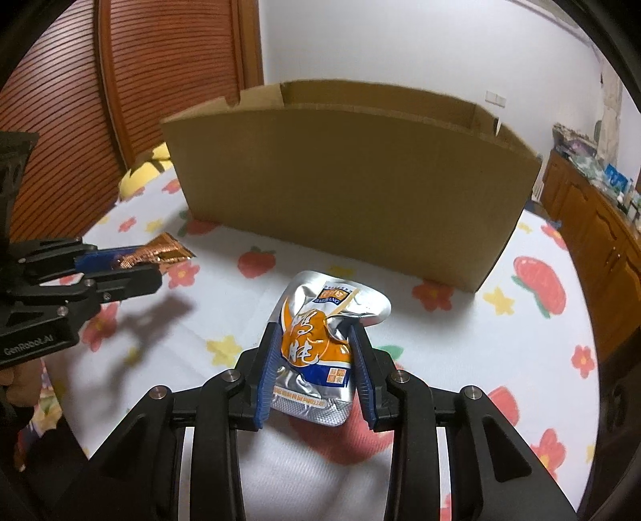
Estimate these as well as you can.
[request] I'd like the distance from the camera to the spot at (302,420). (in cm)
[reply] 12.0 centimeters
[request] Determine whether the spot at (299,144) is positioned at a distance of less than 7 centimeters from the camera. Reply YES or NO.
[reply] NO
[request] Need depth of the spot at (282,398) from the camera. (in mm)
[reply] 102 millimeters
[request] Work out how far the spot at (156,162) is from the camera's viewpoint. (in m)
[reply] 0.542 meters
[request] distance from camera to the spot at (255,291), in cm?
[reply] 18.6 centimeters
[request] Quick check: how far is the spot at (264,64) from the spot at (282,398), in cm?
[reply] 246.6 centimeters
